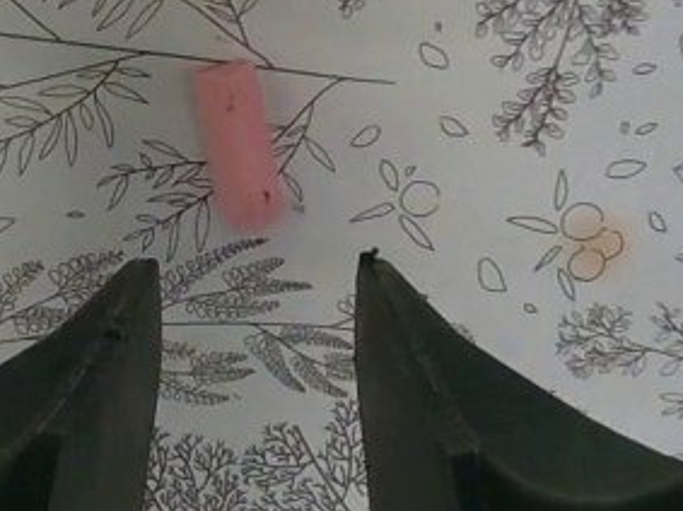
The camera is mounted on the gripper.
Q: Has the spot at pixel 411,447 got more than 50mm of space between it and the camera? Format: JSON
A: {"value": true}
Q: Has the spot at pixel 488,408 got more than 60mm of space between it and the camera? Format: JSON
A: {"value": true}
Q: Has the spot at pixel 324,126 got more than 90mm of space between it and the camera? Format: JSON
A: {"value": true}
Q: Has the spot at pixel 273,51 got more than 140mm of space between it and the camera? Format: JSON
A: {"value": true}
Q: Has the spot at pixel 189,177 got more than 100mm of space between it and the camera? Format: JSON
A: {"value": true}
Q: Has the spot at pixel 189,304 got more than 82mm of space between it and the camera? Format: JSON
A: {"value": true}
